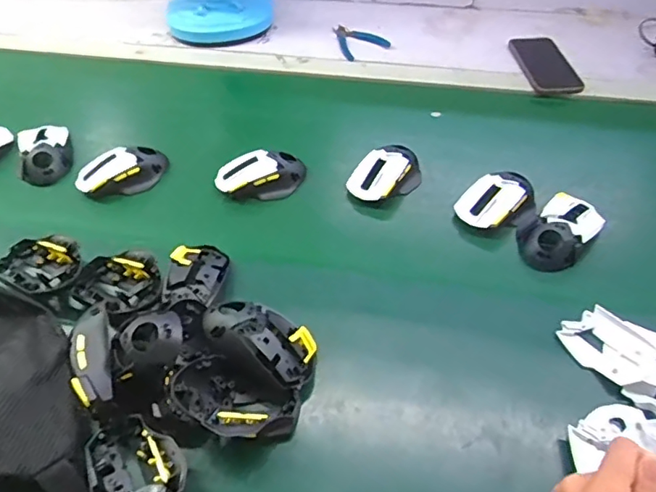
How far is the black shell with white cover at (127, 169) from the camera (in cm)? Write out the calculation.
Opposite edges: (76, 176), (168, 166)
Real size parallel to the image plane ≈ 12.6 cm
Size in pixels = √((168 - 76)² + (176 - 166)²) = 93 px
Focal length ≈ 540 px
Depth = focal length × real size / size in pixels = 540 × 12.6 / 93 = 73.2 cm
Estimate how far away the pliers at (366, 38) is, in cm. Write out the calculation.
Opposite edges: (332, 31), (391, 46)
Real size parallel to the image plane ≈ 11.1 cm
Size in pixels = √((391 - 332)² + (46 - 31)²) = 61 px
Depth = focal length × real size / size in pixels = 540 × 11.1 / 61 = 98.3 cm
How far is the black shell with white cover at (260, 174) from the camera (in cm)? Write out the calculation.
Opposite edges: (217, 173), (306, 175)
Real size parallel to the image plane ≈ 11.9 cm
Size in pixels = √((306 - 217)² + (175 - 173)²) = 89 px
Depth = focal length × real size / size in pixels = 540 × 11.9 / 89 = 72.2 cm
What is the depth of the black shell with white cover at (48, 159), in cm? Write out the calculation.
Opposite edges: (44, 125), (44, 186)
Real size parallel to the image plane ≈ 8.7 cm
Size in pixels = 186 - 125 = 61 px
Depth = focal length × real size / size in pixels = 540 × 8.7 / 61 = 77.0 cm
